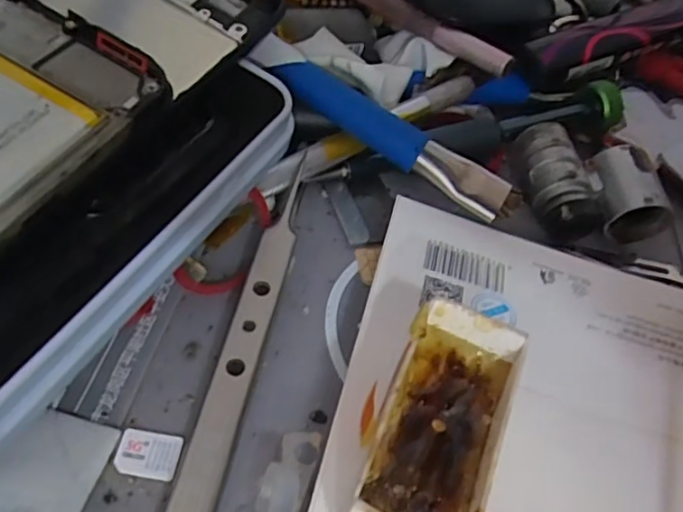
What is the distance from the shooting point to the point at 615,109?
0.201 metres

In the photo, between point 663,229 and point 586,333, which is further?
point 663,229

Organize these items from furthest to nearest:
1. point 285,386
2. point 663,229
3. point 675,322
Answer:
point 663,229 > point 675,322 > point 285,386

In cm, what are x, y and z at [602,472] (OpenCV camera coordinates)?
(5.4, 4.5, 12.3)

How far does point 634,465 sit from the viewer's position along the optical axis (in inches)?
4.95

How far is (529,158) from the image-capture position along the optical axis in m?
0.182

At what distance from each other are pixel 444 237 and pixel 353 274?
1.04 inches

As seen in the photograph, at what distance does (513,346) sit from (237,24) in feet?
0.345

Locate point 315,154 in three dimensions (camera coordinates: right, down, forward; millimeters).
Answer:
(-8, -29, 168)

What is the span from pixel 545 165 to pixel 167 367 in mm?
123

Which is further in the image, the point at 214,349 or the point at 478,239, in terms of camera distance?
the point at 478,239

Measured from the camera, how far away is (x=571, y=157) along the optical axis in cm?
17.8

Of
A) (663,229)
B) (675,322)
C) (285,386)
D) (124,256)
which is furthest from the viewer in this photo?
(663,229)

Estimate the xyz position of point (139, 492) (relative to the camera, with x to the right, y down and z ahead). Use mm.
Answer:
(-40, 47, 115)

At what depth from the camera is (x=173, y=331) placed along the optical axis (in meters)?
0.138

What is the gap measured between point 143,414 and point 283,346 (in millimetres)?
35

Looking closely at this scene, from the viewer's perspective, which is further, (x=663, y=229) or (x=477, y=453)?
(x=663, y=229)

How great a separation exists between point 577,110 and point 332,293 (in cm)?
11.4

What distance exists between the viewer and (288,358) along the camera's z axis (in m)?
0.138

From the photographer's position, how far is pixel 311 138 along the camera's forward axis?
0.174 m

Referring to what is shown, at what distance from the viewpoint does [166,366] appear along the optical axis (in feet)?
0.436

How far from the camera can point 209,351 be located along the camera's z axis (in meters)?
0.137

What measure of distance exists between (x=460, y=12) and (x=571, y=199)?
0.238 ft
